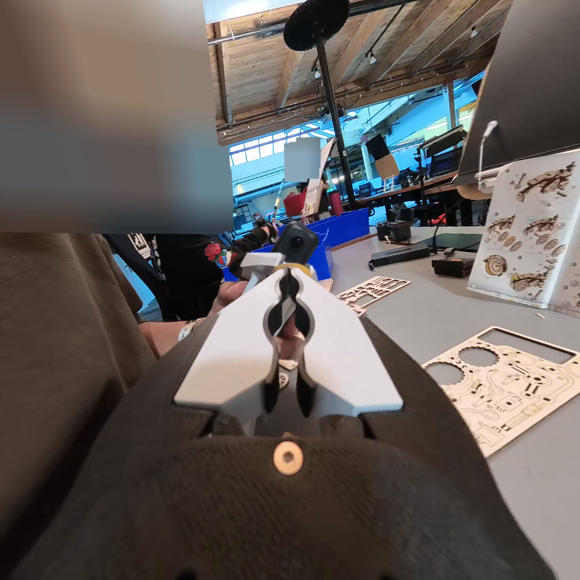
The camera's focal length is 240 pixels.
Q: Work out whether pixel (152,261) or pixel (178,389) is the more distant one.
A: pixel (152,261)
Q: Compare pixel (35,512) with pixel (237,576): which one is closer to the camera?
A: pixel (237,576)
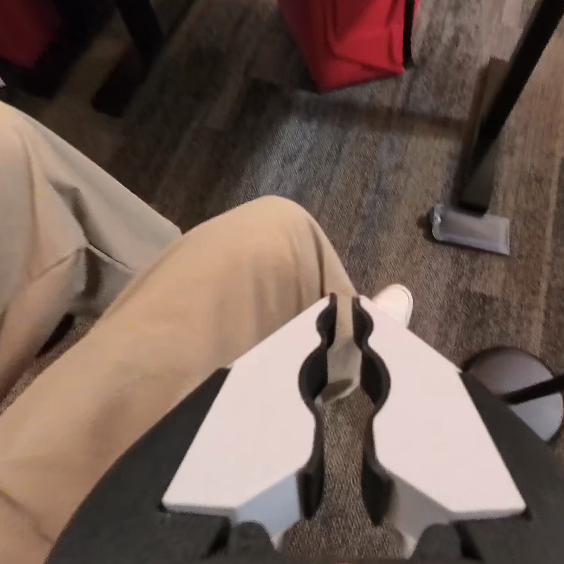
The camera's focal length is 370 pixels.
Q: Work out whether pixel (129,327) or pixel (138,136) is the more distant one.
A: pixel (138,136)
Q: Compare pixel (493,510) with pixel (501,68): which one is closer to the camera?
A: pixel (493,510)
